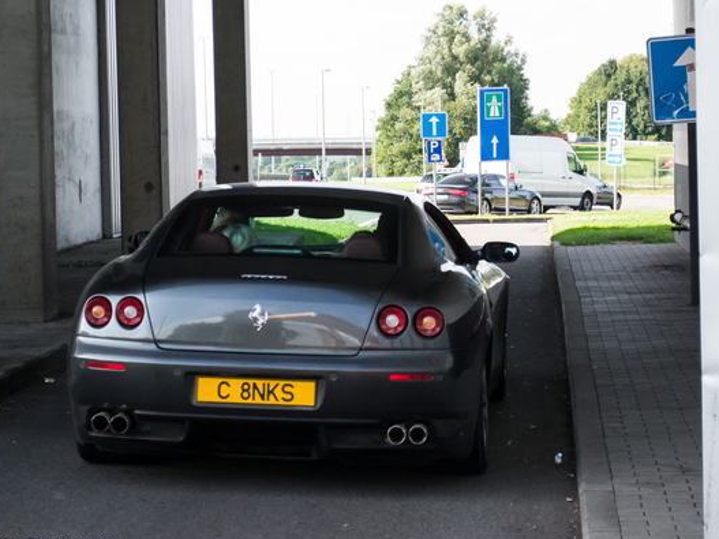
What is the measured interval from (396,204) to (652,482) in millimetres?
1712

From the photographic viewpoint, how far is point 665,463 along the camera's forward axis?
16.3ft

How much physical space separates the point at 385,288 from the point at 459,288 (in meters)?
0.47

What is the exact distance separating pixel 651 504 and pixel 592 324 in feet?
17.8

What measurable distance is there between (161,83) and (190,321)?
8633mm

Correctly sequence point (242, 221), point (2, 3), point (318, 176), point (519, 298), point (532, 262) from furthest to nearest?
point (318, 176) > point (532, 262) > point (519, 298) > point (2, 3) > point (242, 221)

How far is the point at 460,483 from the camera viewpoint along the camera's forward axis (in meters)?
4.90

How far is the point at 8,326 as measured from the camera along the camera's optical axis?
9.54 metres

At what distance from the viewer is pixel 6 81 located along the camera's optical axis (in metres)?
9.76

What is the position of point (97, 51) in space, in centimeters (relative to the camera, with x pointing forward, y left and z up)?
(2272, 545, 454)

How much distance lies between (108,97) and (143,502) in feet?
63.1

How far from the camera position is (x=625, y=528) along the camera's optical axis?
4024 millimetres

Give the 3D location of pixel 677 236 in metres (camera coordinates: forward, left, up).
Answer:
(17.97, -5.22, 0.54)

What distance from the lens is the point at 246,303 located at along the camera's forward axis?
4468 millimetres

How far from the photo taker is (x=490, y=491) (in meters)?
4.79

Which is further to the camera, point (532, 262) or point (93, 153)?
point (93, 153)

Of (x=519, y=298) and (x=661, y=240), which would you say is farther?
(x=661, y=240)

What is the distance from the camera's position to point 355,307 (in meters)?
4.46

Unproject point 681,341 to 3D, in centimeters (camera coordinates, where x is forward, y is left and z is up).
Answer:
(860, -253, -57)

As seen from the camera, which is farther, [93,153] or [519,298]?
[93,153]

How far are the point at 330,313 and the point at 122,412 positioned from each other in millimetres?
978

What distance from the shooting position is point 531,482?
497 cm

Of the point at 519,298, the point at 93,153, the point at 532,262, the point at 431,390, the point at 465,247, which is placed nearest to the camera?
the point at 431,390
